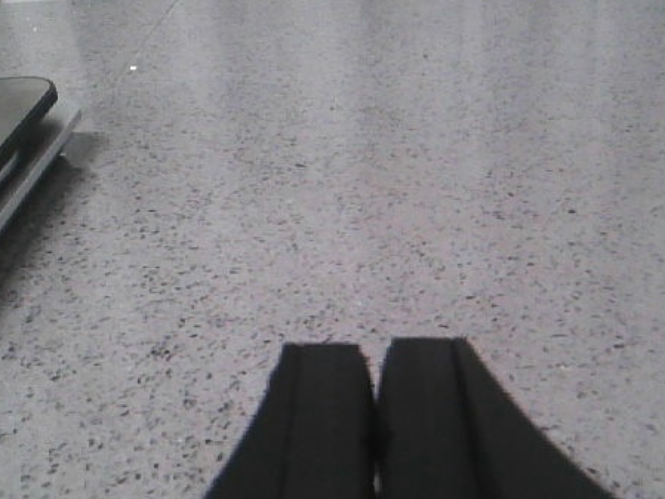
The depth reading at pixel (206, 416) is 0.22 metres.
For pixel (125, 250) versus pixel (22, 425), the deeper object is pixel (125, 250).
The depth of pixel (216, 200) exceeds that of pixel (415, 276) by 0.06 metres.
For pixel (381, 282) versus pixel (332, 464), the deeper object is pixel (381, 282).
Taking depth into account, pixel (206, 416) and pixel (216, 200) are 0.13 metres apart.
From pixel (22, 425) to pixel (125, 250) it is 0.09 metres.
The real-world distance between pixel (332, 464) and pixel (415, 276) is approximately 0.19 metres.
